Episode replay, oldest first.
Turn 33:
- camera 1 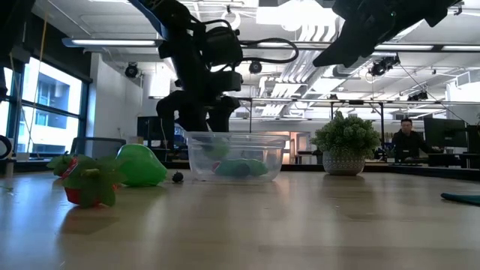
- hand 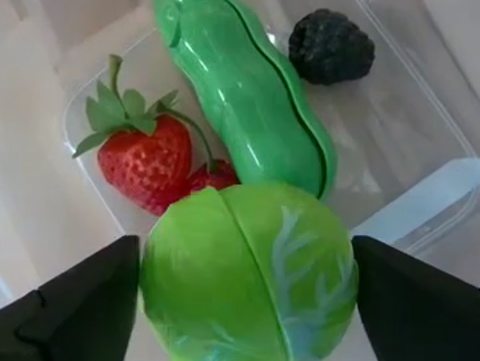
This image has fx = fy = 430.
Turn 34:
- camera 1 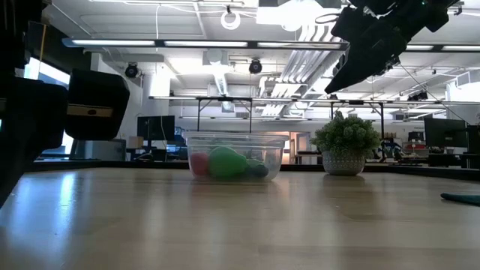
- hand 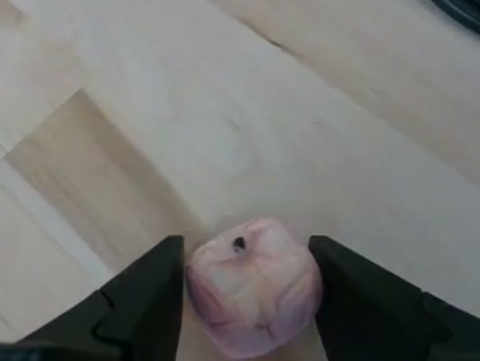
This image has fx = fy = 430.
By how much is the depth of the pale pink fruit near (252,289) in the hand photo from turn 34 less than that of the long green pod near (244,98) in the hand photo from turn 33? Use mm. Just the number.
38
